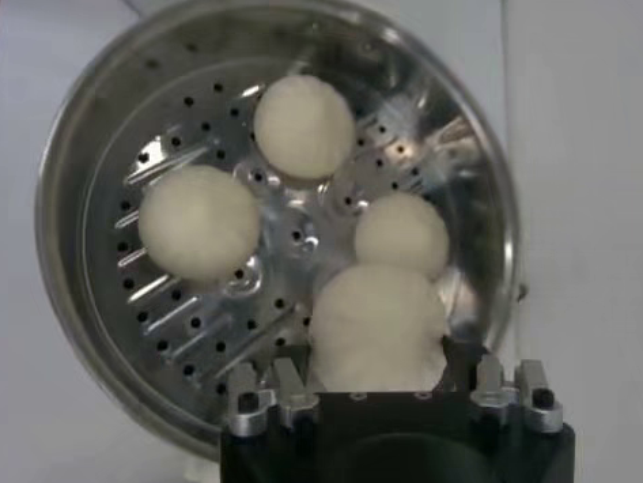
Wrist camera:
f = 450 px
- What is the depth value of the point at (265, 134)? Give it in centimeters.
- 32.1 centimeters
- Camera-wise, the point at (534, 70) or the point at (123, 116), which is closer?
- The point at (123, 116)
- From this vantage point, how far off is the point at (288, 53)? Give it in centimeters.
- 35.0 centimeters
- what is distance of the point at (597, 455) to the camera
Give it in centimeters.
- 50.7 centimeters
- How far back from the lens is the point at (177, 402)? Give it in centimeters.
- 29.3 centimeters
